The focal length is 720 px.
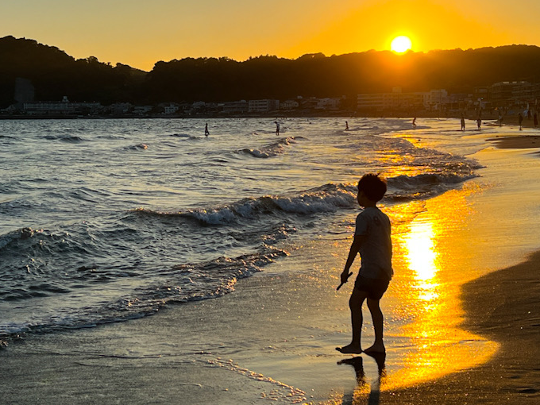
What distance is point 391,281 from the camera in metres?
8.27

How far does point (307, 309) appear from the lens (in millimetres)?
7139

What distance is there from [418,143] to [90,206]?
33219 millimetres

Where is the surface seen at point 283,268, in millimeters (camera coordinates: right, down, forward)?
(180, 857, 9489)

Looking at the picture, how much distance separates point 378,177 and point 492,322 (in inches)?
68.9

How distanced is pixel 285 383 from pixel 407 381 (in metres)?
0.82

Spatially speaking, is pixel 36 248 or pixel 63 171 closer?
pixel 36 248

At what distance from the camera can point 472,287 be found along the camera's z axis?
7.76m

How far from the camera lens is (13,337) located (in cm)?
642

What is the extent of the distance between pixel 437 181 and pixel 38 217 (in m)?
12.0

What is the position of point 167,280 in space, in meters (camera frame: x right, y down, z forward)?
(-1.26, 0.96, 8.88)

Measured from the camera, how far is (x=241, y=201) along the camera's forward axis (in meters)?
15.7

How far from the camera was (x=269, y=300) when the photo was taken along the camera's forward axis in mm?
7640

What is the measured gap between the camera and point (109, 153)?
3933cm

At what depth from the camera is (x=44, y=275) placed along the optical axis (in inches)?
359

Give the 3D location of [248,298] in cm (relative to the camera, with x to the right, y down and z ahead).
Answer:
(-23, 103, 782)

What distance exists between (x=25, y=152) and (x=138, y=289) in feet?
111

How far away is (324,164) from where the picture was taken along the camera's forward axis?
29.6 metres

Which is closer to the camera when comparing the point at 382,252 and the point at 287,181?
the point at 382,252

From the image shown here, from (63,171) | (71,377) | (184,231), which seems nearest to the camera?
(71,377)

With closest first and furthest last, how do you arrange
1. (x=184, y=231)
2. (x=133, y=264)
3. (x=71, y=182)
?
1. (x=133, y=264)
2. (x=184, y=231)
3. (x=71, y=182)

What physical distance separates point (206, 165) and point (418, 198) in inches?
527

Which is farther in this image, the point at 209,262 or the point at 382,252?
the point at 209,262
